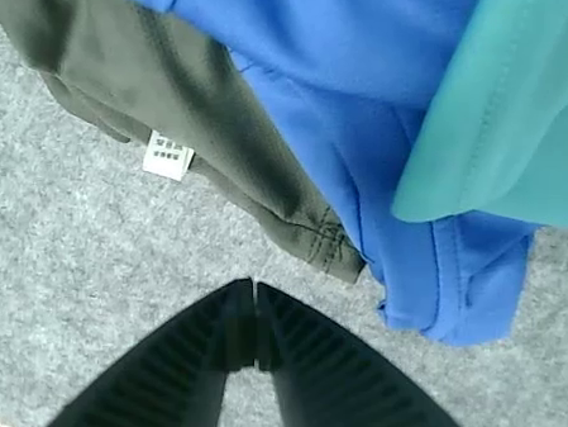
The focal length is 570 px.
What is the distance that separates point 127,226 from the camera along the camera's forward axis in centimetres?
21.6

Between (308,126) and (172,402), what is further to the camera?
(308,126)

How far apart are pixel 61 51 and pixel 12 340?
127 mm

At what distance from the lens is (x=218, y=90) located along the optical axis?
0.526 ft

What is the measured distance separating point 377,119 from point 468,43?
30mm

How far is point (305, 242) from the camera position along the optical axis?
19.4 cm

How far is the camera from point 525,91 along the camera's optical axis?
0.119 m

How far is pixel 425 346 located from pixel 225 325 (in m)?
0.122

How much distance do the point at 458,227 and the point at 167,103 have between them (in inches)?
3.63

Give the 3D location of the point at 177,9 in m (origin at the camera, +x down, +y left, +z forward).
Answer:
(-0.046, 0.024, 0.129)

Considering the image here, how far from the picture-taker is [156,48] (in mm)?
151

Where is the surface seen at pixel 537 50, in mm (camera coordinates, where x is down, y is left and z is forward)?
(-32, -50, 112)

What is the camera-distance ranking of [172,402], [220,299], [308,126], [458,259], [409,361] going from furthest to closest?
[409,361] > [458,259] > [308,126] > [220,299] > [172,402]

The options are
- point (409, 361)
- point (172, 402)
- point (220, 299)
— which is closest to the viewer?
point (172, 402)

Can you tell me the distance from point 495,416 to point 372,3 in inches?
6.64

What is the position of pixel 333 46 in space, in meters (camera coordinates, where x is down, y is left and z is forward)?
(-0.037, -0.011, 0.126)

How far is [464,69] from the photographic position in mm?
117

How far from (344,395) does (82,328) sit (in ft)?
0.539

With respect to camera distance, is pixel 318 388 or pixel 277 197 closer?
pixel 318 388

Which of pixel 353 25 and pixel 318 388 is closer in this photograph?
pixel 318 388

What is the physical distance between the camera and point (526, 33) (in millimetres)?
110

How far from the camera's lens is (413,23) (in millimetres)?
122

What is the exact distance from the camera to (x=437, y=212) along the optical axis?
0.139m
